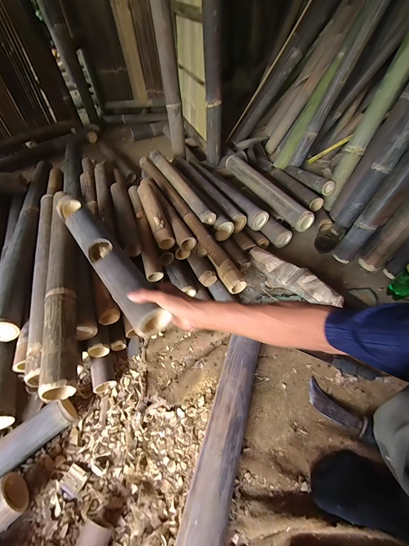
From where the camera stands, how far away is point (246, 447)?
1.788 feet

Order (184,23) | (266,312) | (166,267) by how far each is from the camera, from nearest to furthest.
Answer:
1. (266,312)
2. (166,267)
3. (184,23)

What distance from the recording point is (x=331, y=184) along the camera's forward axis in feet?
3.065

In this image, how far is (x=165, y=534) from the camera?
46.0 cm

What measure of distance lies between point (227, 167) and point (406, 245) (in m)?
0.765

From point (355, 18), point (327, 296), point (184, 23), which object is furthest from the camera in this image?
point (184, 23)

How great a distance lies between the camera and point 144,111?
5.686 feet

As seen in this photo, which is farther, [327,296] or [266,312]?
[327,296]

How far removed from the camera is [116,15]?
1365 mm

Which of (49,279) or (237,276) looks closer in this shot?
(49,279)

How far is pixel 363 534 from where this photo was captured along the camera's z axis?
0.442m

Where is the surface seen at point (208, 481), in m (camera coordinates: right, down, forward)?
(0.008, 0.389, 0.454)

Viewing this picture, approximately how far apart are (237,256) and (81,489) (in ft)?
2.288

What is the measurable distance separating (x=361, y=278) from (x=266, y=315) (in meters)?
0.577

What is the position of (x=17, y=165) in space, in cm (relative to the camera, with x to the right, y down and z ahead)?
(-100.9, -58.2, 131.2)

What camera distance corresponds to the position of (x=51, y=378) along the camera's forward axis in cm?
43.2

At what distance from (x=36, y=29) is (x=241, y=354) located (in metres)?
1.743

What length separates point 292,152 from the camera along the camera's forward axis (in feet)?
3.813

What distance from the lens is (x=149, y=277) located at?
678 millimetres

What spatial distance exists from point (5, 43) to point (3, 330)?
1421mm

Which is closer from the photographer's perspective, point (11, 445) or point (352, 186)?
point (11, 445)

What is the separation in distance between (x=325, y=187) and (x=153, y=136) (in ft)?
3.717

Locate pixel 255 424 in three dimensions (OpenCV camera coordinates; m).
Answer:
(0.119, 0.355, 0.569)
